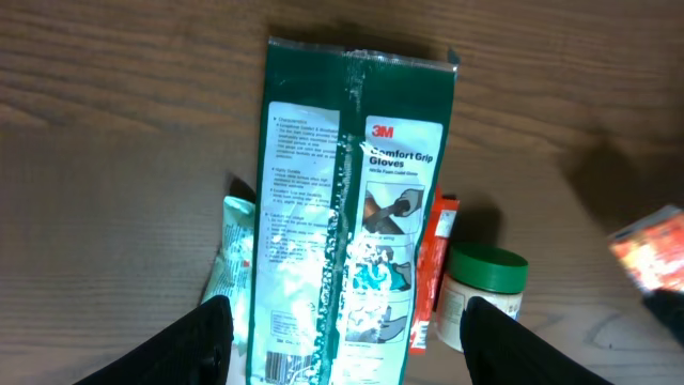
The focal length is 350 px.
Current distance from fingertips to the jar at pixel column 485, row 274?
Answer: 8.7 inches in a straight line.
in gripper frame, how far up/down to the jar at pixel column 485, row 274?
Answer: Move the gripper 4.4 inches down.
